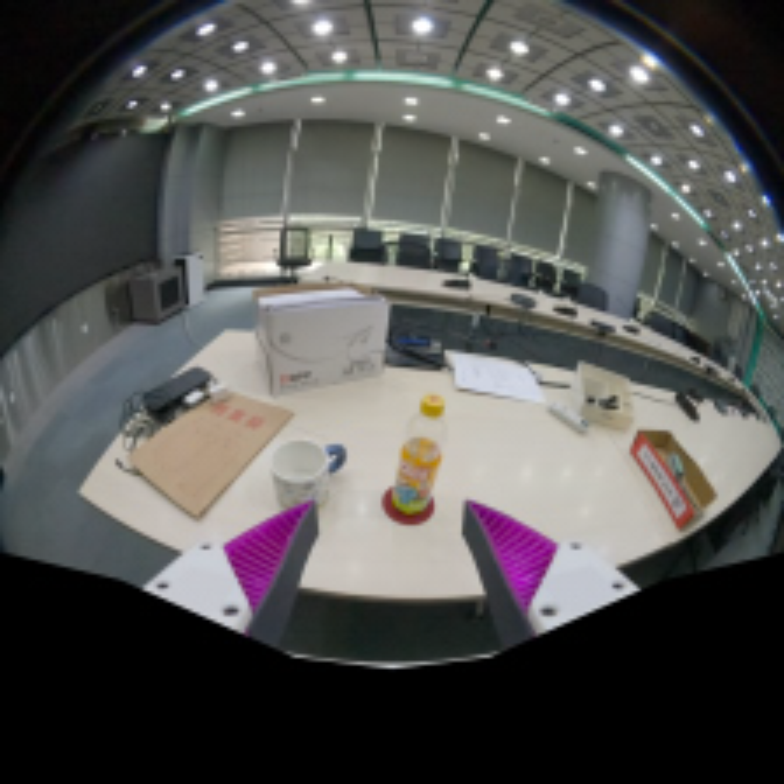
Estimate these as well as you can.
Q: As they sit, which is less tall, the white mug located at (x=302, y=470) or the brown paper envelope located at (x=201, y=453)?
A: brown paper envelope
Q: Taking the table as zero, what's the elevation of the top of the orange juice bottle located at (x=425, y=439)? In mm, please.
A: 217
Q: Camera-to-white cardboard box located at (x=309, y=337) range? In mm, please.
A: 688
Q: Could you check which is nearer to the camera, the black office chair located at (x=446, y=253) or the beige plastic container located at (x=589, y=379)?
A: beige plastic container
